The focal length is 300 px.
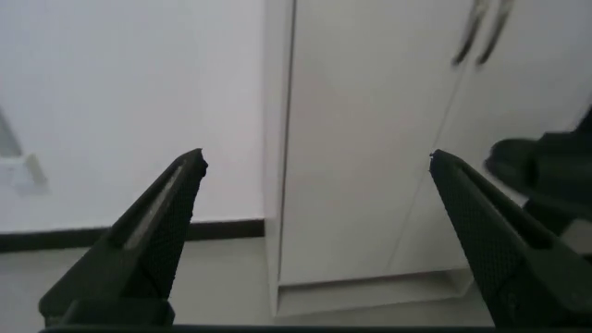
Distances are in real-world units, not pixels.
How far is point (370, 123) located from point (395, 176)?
0.14 m

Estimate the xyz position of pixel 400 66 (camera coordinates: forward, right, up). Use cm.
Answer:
(44.1, 16.0, 15.4)

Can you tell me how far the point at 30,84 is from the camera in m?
0.63

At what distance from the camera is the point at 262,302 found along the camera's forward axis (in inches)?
30.69

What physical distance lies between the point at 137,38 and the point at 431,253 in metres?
0.85

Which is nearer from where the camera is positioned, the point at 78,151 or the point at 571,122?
the point at 571,122

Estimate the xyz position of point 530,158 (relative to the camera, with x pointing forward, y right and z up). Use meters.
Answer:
(0.321, 0.260, 0.012)

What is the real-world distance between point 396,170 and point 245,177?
44.0 cm

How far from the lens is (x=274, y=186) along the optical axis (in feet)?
1.83

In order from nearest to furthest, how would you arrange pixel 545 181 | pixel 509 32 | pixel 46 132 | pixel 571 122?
1. pixel 545 181
2. pixel 509 32
3. pixel 571 122
4. pixel 46 132

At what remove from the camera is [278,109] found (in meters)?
0.45

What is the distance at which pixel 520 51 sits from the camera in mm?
466

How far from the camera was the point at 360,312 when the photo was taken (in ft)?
2.58

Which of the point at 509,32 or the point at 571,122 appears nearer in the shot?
the point at 509,32

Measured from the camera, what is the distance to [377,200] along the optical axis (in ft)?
1.97

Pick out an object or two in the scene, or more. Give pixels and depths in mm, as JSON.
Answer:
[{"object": "cabinet", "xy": [370, 139], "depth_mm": 507}, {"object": "black slippers", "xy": [546, 166], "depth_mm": 301}]

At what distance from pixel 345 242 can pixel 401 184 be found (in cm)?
18.1

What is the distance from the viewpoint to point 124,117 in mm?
699
